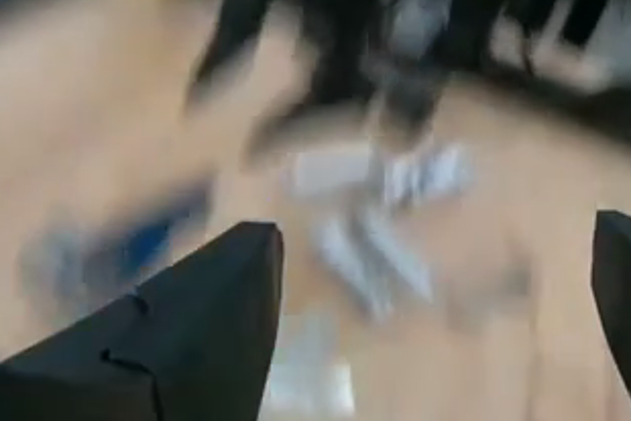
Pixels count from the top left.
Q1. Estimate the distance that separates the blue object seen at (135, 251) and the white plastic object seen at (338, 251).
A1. It's about 126 millimeters.

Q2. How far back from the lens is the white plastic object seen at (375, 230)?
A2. Somewhere near 456 millimeters.

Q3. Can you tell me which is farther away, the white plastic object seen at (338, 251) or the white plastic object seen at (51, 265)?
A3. The white plastic object seen at (338, 251) lies farther out.

